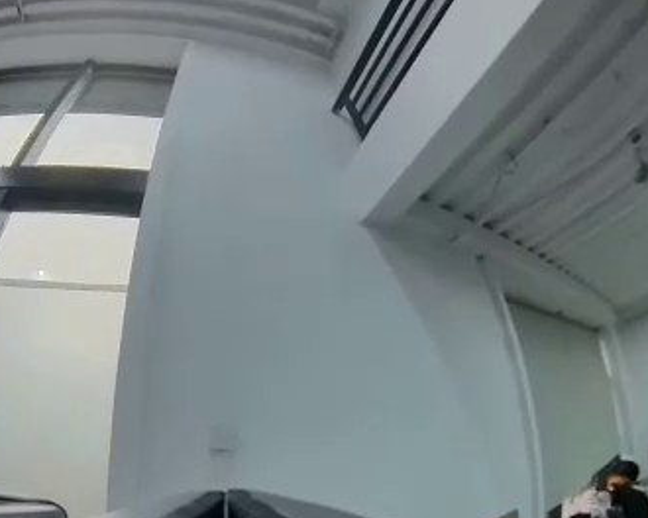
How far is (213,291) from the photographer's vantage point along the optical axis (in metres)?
1.09

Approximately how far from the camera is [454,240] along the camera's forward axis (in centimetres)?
215.2

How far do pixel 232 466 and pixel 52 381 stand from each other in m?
0.84

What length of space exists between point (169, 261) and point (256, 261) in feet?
1.22

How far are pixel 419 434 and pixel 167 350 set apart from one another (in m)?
1.15

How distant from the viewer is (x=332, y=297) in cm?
137.9

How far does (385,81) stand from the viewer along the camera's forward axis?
2111mm

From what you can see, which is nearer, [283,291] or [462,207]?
[283,291]

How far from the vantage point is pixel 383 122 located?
171.0cm

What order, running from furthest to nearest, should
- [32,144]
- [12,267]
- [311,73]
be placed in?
[311,73] > [32,144] > [12,267]

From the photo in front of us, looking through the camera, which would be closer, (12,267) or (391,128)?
(12,267)

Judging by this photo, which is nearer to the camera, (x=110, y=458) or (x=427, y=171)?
(x=110, y=458)

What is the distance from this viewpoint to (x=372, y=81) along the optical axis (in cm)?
222.9

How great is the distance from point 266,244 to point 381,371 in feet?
2.54

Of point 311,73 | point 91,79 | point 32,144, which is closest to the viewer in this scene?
point 32,144

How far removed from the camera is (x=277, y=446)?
888 millimetres

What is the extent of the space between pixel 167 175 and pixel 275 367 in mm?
1043

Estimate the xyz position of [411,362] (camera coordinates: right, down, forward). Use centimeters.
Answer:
(44.0, 47.5, 141.9)

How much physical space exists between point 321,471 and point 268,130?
1911mm

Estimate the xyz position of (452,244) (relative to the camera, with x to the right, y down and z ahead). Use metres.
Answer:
(0.905, -0.125, 2.187)

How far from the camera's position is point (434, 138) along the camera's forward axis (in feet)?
4.63

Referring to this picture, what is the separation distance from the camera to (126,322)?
0.85 meters

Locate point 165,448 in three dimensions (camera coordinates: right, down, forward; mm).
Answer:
(-469, 582, 699)
